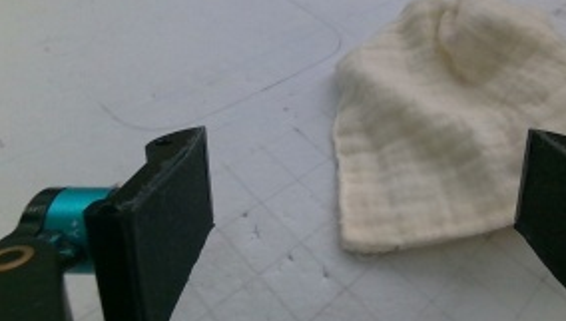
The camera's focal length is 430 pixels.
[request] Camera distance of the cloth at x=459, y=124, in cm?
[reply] 17.4 cm.
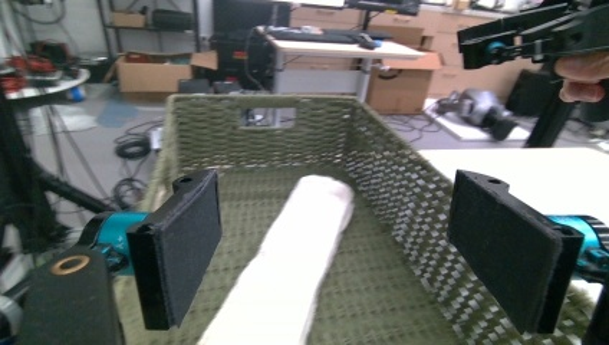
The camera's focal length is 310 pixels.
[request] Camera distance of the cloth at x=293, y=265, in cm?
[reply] 30.9 cm.
